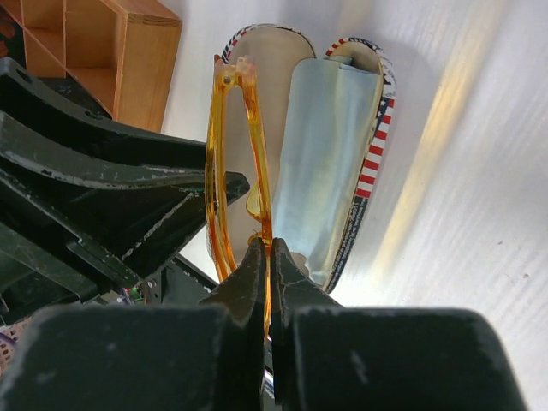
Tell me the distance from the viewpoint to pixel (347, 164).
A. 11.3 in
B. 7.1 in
B
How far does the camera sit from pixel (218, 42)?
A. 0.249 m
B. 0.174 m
A
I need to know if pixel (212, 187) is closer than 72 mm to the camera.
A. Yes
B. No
B
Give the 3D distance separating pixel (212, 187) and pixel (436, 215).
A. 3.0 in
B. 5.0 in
B
